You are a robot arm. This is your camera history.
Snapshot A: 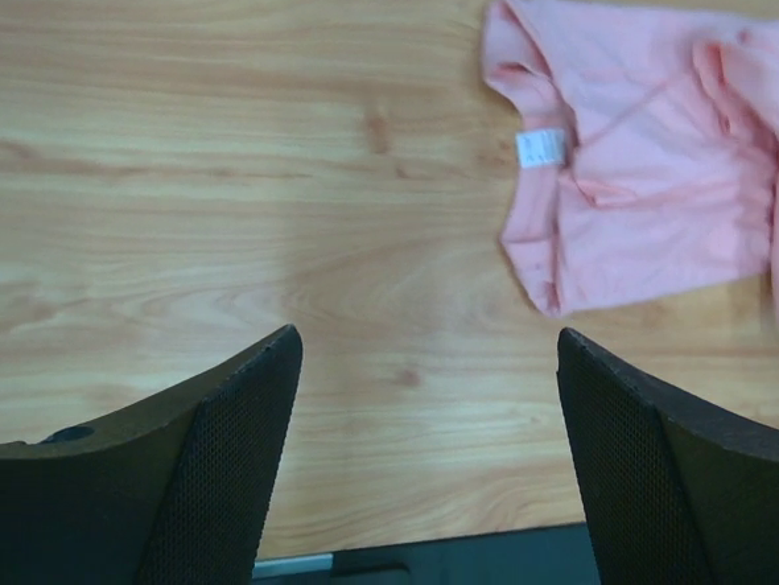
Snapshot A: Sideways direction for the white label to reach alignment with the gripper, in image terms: left.
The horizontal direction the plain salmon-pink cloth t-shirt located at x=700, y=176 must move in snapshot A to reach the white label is left.
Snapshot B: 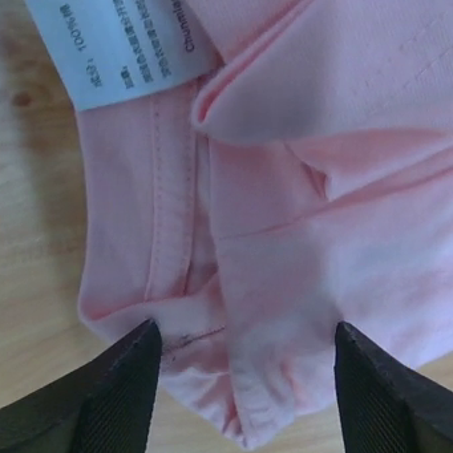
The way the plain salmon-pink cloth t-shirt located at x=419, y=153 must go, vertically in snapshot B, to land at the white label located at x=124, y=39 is up.
